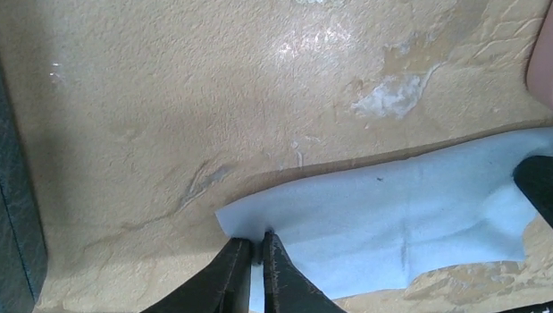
**Okay, the point at (270, 149) versus the point at (205, 1): which one's closer to the camera? Format: JSON**
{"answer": "point at (205, 1)"}

**From this vantage point, how far off is the point at (63, 289)? Report lengths in mm. Format: JSON**
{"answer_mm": 148}

**Distance of the point at (389, 60) relative to the point at (205, 1)? Report lengths in mm. Format: JSON**
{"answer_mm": 57}

